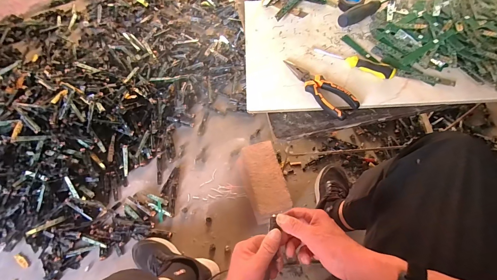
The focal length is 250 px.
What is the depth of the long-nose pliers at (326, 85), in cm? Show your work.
Edges: (283, 60), (357, 109)
Real size parallel to the image plane ~ 15.8 cm
Apparent size = sqrt((357 - 283)**2 + (109 - 60)**2) = 89 px
Depth = focal length * real size / apparent size = 250 * 15.8 / 89 = 44.4 cm
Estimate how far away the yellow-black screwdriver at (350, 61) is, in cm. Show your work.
Edges: (313, 50), (395, 73)
Real size parallel to the image plane ~ 16.0 cm
Apparent size = sqrt((395 - 313)**2 + (73 - 50)**2) = 85 px
Depth = focal length * real size / apparent size = 250 * 16.0 / 85 = 47.1 cm
